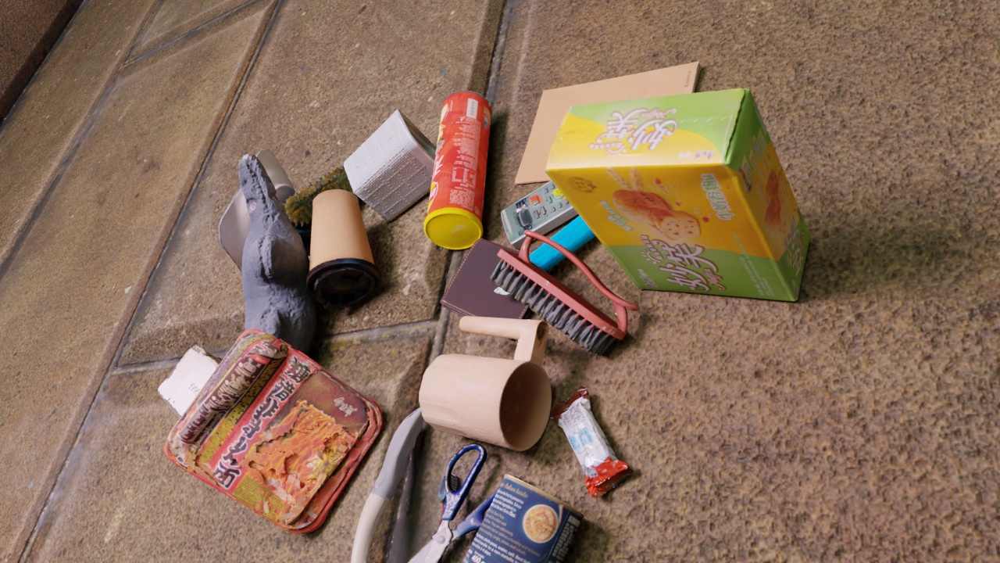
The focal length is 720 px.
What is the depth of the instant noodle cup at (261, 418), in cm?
78.7
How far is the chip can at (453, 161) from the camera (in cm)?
91.6
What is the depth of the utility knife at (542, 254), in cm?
77.7
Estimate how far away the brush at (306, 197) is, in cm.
103.3
